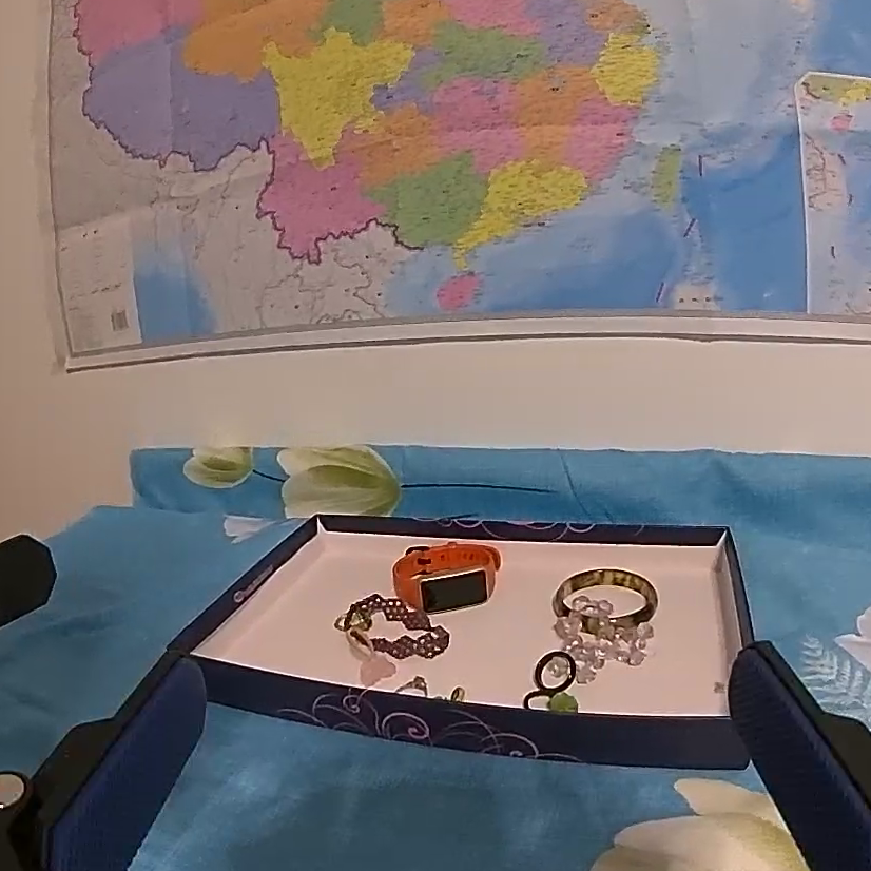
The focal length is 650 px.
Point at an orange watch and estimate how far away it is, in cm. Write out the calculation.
Location: (450, 576)
Endpoints: (394, 584), (497, 570)
Apparent size = √((497 − 394)² + (584 − 570)²) = 104 px
Actual size ≈ 6.4 cm
Depth = focal length × actual size / apparent size = 650 × 6.4 / 104 = 40.0 cm
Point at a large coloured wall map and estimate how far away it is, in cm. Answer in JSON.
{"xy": [450, 34], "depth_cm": 43.0}
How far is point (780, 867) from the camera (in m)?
0.190
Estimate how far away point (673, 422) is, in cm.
49.4
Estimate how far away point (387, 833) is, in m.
0.235
